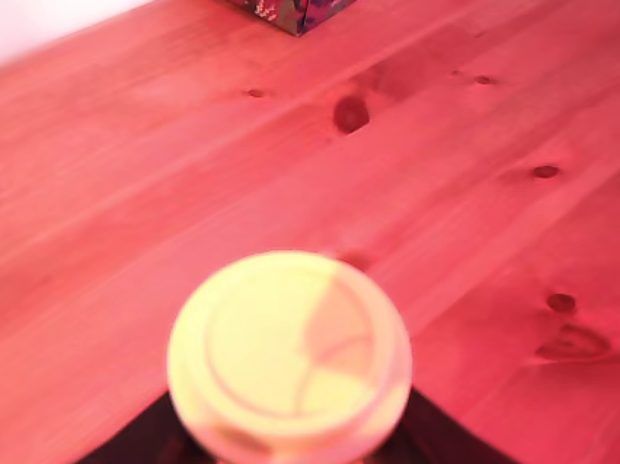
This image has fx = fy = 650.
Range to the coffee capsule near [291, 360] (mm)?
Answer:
89 mm.
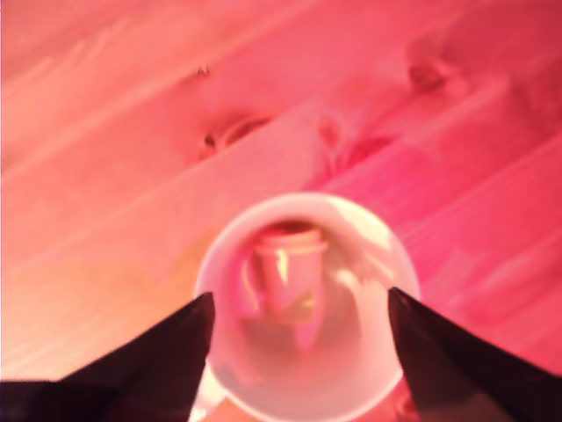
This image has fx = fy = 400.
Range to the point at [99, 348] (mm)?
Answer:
216 mm.
